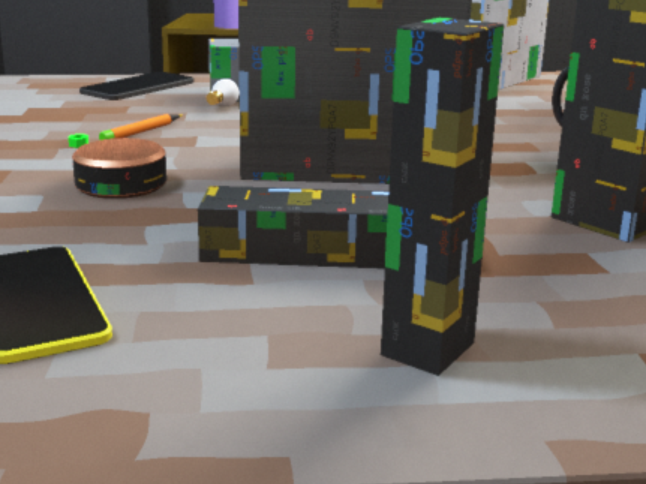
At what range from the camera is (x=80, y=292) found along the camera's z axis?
542 millimetres

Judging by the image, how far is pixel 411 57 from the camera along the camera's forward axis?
0.42m

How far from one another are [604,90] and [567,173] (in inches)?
3.01

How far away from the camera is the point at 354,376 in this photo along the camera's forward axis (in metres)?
0.47

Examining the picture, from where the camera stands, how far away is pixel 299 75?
753 mm

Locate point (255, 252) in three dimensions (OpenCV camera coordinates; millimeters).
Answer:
(-49, 8, 608)

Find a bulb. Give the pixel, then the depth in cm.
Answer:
[224, 93], 104.8 cm

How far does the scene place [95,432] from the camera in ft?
1.37

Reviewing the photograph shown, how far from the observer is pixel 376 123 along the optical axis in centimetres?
76.9

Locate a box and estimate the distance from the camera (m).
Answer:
[339,17], 0.732 m

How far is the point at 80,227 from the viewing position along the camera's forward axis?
671mm

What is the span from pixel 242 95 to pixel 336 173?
0.12 metres

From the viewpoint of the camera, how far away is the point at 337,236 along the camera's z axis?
0.60m

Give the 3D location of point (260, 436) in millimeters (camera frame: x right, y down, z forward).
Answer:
(-32, 97, 418)

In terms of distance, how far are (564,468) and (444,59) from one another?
8.06 inches

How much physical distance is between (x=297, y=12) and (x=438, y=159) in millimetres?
350

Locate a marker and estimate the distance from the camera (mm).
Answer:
[138, 128], 933 mm

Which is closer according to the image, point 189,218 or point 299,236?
point 299,236

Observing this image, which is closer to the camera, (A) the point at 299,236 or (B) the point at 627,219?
(A) the point at 299,236
